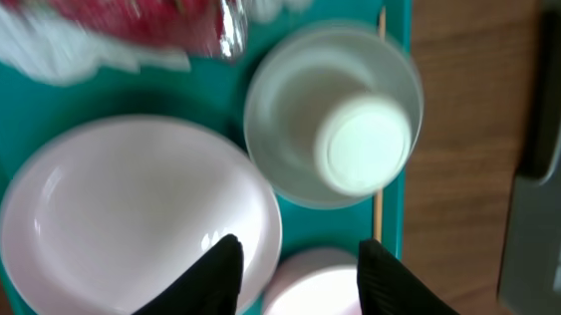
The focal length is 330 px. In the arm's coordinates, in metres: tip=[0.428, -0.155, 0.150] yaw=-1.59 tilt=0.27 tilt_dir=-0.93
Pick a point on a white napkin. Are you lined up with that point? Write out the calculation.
White napkin: pixel (41, 41)
Spot straight below the gripper: (260, 139)
Error right in the image ~ -0.125 m
Error up in the image ~ 0.058 m
Image right, in the arm's axes = (cos(yaw), sin(yaw)) = (cos(-1.59), sin(-1.59)) = (-0.019, -1.000)
Image up, in the arm's axes = (-sin(yaw), cos(yaw)) = (1.000, -0.019)
Move = error right * image right + error up * image up = -0.125 * (-0.019, -1.000) + 0.058 * (1.000, -0.019) = (0.060, 0.124) m
Target = tip + move = (0.428, -0.155) + (0.060, 0.124) = (0.488, -0.031) m
Length of the move = sqrt(0.060**2 + 0.124**2) = 0.138 m
Lined up (within 0.02 m)? 0.138 >= 0.02, so no
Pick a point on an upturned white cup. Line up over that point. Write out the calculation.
Upturned white cup: pixel (365, 146)
Spot straight below the gripper: (260, 139)
Error right in the image ~ 0.050 m
Error up in the image ~ 0.006 m (measured in the arm's xy plane; from this camera angle, the point appears below the landing spot)
Image right, in the arm's axes = (cos(yaw), sin(yaw)) = (cos(-1.59), sin(-1.59)) = (-0.019, -1.000)
Image up, in the arm's axes = (-sin(yaw), cos(yaw)) = (1.000, -0.019)
Move = error right * image right + error up * image up = 0.050 * (-0.019, -1.000) + 0.006 * (1.000, -0.019) = (0.005, -0.050) m
Target = tip + move = (0.428, -0.155) + (0.005, -0.050) = (0.433, -0.205) m
Length of the move = sqrt(0.005**2 + (-0.050)**2) = 0.050 m
Lined up before the move (within 0.02 m)? 0.050 >= 0.02, so no
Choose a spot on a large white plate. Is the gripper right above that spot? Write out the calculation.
Large white plate: pixel (131, 215)
Spot straight below the gripper: (260, 139)
Error right in the image ~ -0.094 m
Error up in the image ~ -0.067 m
Image right, in the arm's axes = (cos(yaw), sin(yaw)) = (cos(-1.59), sin(-1.59)) = (-0.019, -1.000)
Image up, in the arm's axes = (-sin(yaw), cos(yaw)) = (1.000, -0.019)
Move = error right * image right + error up * image up = -0.094 * (-0.019, -1.000) + (-0.067) * (1.000, -0.019) = (-0.065, 0.095) m
Target = tip + move = (0.428, -0.155) + (-0.065, 0.095) = (0.363, -0.060) m
Length of the move = sqrt((-0.065)**2 + 0.095**2) = 0.115 m
Lined up (within 0.02 m)? 0.115 >= 0.02, so no
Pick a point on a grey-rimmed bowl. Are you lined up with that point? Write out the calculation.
Grey-rimmed bowl: pixel (280, 116)
Spot straight below the gripper: (260, 139)
Error right in the image ~ 0.013 m
Error up in the image ~ 0.013 m
Image right, in the arm's axes = (cos(yaw), sin(yaw)) = (cos(-1.59), sin(-1.59)) = (-0.019, -1.000)
Image up, in the arm's axes = (-sin(yaw), cos(yaw)) = (1.000, -0.019)
Move = error right * image right + error up * image up = 0.013 * (-0.019, -1.000) + 0.013 * (1.000, -0.019) = (0.013, -0.013) m
Target = tip + move = (0.428, -0.155) + (0.013, -0.013) = (0.441, -0.168) m
Length of the move = sqrt(0.013**2 + (-0.013)**2) = 0.018 m
Lined up (within 0.02 m)? 0.018 < 0.02, so yes
